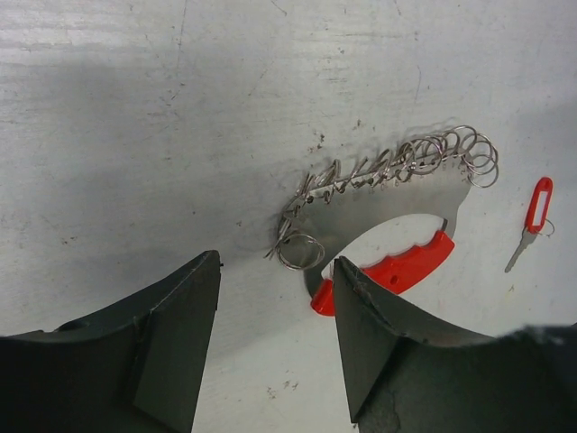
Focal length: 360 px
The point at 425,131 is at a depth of 211 millimetres.
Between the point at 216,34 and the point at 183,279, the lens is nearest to the point at 183,279.
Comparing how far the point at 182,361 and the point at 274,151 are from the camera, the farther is the point at 274,151.
